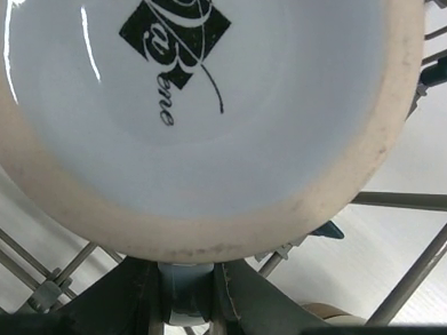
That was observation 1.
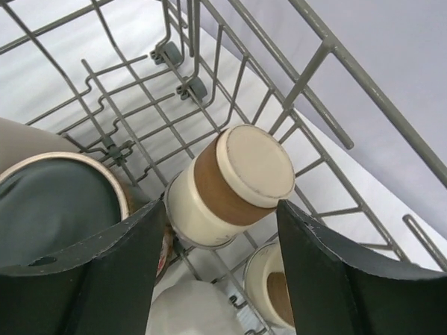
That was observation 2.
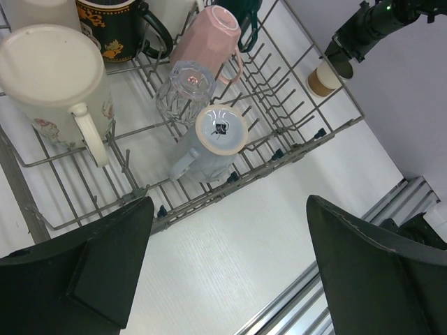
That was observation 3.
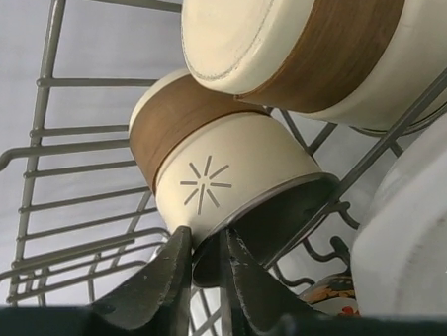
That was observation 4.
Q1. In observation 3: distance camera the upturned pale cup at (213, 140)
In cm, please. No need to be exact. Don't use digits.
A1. Thirty-three centimetres.

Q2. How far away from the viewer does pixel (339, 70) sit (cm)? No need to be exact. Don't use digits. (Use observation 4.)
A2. Eleven centimetres.

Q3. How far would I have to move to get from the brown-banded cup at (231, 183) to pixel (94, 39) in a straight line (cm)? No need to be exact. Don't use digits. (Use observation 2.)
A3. Twenty-nine centimetres.

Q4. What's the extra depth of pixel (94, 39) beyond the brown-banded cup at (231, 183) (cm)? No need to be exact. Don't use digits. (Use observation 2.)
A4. Seventeen centimetres.

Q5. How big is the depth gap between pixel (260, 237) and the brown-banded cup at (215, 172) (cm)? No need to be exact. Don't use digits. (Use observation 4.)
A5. Three centimetres.

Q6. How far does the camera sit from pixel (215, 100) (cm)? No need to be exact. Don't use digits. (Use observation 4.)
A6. Seventeen centimetres.

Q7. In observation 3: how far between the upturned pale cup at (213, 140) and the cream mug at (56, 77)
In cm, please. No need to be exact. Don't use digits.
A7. Eighteen centimetres.

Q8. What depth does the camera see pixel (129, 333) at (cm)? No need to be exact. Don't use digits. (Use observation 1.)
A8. Six centimetres.

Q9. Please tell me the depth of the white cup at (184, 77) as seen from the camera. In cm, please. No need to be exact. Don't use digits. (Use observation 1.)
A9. Seven centimetres.

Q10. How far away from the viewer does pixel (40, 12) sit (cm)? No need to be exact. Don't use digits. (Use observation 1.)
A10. Six centimetres.

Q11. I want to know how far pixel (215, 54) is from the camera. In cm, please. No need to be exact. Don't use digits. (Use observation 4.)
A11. Twelve centimetres.

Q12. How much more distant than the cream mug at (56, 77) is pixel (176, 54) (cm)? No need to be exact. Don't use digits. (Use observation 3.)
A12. Seventeen centimetres.

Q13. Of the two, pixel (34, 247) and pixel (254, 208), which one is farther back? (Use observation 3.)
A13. Pixel (254, 208).

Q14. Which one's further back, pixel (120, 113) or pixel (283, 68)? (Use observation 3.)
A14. Pixel (283, 68).

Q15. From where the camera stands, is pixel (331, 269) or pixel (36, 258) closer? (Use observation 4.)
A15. Pixel (331, 269).

